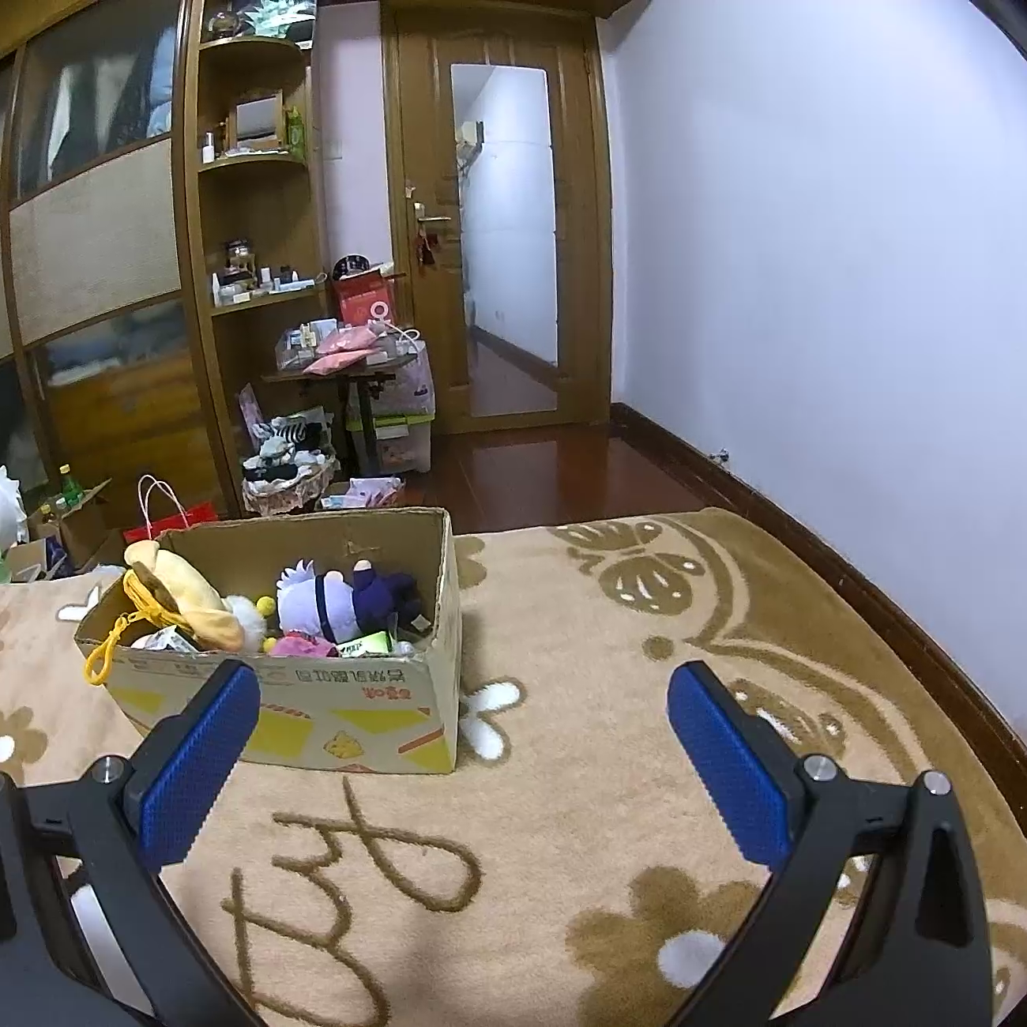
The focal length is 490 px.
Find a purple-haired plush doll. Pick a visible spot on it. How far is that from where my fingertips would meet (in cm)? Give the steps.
Where the fingertips would meet: pixel (468, 658), depth ≈ 12.9 cm
Purple-haired plush doll: pixel (336, 611), depth ≈ 33.5 cm
Forward = object depth - fingertip depth = 33.5 - 12.9 = 20.6 cm
Right of the fingertips ≈ -9.2 cm
Down from the fingertips ≈ 2.6 cm
Straight-line distance = √(forward² + right² + down²) = √(20.6² + (-9.2)² + 2.6²) = 22.7 cm
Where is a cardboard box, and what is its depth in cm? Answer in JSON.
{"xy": [385, 715], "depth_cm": 24.2}
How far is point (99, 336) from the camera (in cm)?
114.3
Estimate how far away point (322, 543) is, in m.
0.355
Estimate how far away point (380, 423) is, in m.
1.556
